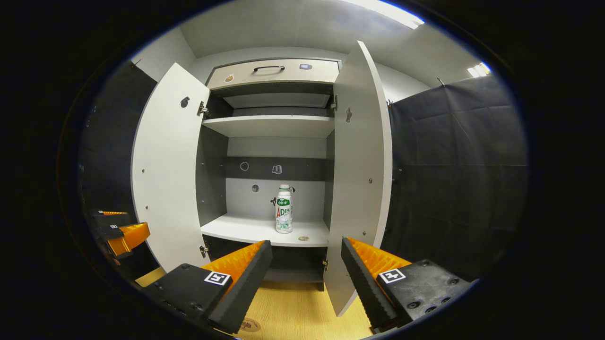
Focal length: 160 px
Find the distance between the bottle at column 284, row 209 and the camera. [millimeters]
533 mm
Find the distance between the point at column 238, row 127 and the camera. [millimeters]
532 mm
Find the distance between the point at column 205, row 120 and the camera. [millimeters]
435 mm
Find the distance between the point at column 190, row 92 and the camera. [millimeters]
299 mm
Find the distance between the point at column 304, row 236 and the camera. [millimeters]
521 mm
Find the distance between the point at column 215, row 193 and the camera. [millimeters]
592 mm
